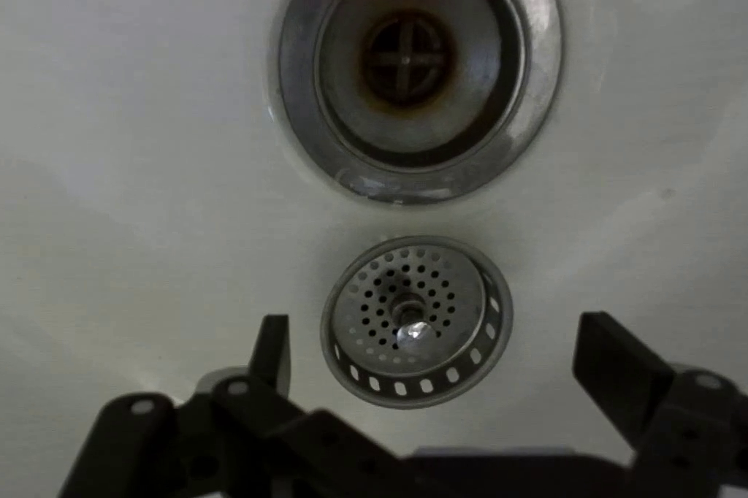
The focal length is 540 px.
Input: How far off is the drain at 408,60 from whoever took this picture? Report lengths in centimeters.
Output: 22.2
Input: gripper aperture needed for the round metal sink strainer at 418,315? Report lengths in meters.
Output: 0.084
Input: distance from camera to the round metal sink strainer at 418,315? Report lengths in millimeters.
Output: 243
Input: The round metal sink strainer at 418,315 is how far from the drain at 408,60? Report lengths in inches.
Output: 4.3
